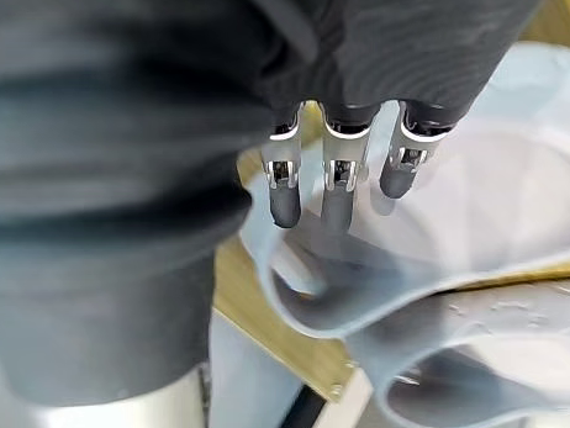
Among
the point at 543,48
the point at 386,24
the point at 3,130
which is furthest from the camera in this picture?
the point at 543,48

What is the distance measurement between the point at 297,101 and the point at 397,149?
0.236 ft

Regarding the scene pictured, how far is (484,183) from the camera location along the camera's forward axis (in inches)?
7.14

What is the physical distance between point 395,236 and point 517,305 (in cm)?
8.1

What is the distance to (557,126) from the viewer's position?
0.154 m

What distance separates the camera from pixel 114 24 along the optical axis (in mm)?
39

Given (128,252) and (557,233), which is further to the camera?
(557,233)

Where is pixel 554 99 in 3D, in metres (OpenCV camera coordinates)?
(0.112, -0.048, 0.153)

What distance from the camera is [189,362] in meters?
0.060

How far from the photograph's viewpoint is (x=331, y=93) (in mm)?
77

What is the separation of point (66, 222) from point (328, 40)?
0.048m

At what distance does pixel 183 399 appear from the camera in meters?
0.061

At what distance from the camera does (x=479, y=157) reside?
176mm

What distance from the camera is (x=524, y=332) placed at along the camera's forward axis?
19.8cm

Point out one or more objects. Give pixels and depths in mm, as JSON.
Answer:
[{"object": "inner grey slipper", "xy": [506, 180], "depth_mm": 176}]

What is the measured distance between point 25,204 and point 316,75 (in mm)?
50

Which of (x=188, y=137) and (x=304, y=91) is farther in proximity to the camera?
(x=304, y=91)

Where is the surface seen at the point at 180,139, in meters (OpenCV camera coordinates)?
(-0.013, -0.009, 0.047)
